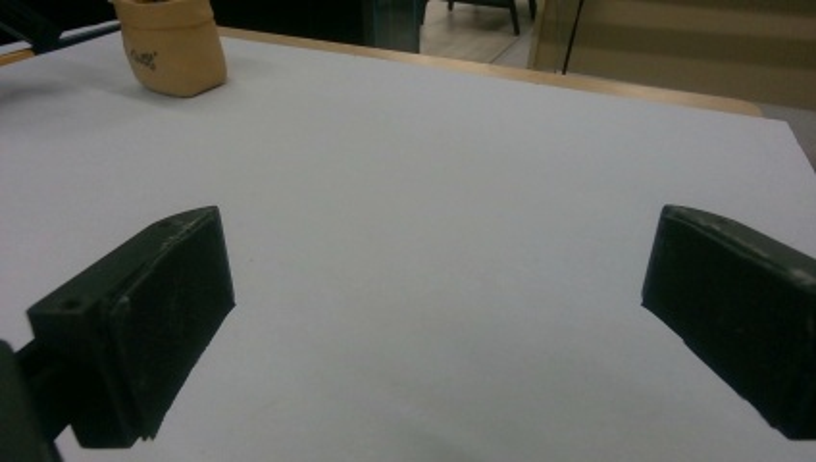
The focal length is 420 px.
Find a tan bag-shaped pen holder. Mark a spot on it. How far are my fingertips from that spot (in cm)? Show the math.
Where the fingertips would meet: at (440, 255), depth ≈ 11.2 cm
Tan bag-shaped pen holder: at (174, 52), depth ≈ 35.0 cm
Forward = object depth - fingertip depth = 35.0 - 11.2 = 23.8 cm
Right of the fingertips ≈ -20.6 cm
Down from the fingertips ≈ -15.7 cm
Straight-line distance = √(forward² + right² + down²) = √(23.8² + (-20.6)² + (-15.7)²) = 35.2 cm
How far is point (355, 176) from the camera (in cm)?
27.3
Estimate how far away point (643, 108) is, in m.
0.353
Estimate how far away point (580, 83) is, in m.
0.452
